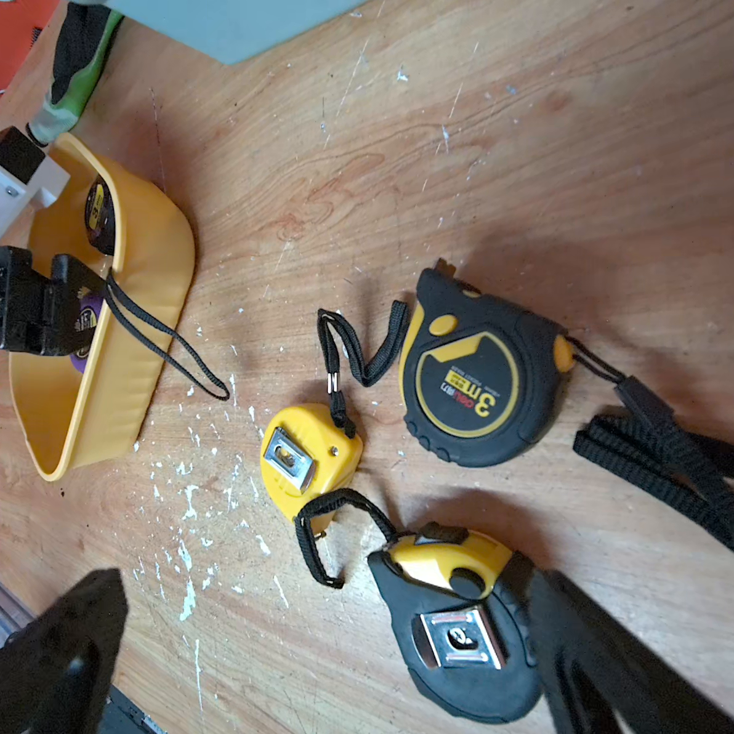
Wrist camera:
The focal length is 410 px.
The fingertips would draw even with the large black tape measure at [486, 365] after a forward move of 2.8 inches.
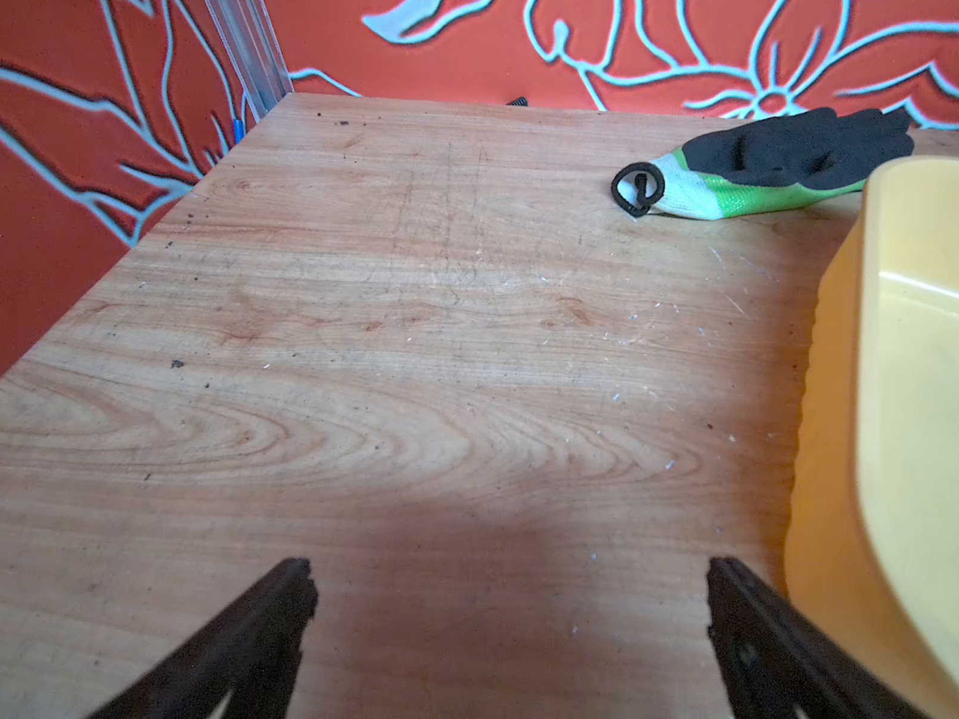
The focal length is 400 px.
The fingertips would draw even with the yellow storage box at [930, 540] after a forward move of 1.8 inches.
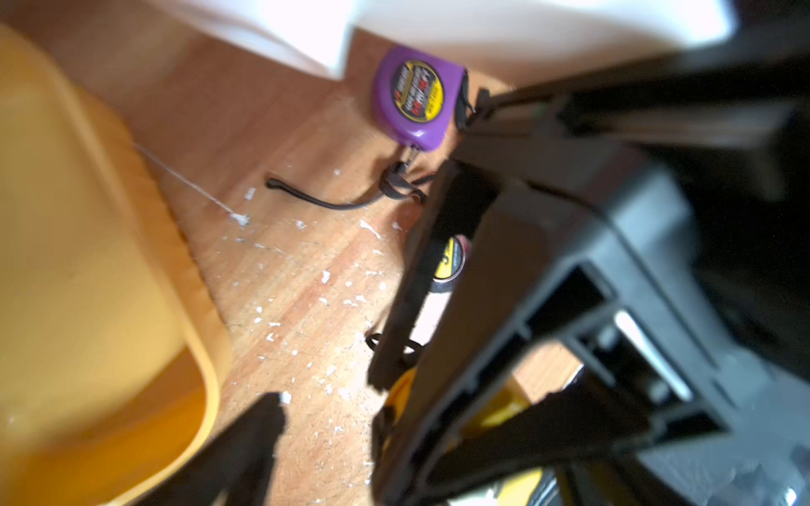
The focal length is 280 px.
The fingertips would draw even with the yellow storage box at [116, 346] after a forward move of 3.6 inches.
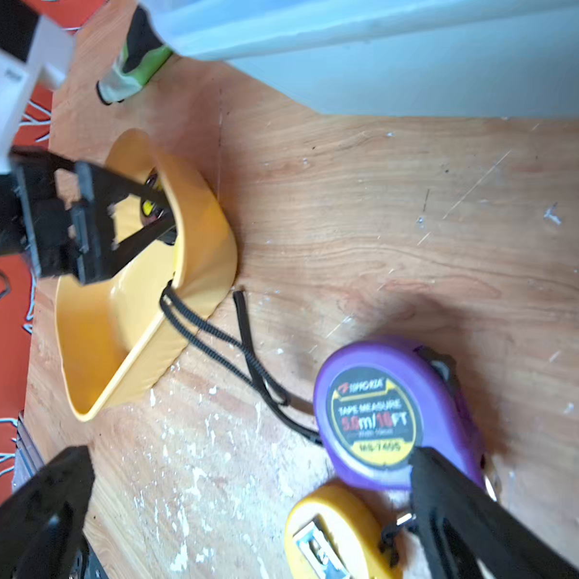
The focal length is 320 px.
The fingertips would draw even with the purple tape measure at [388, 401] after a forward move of 1.9 inches.
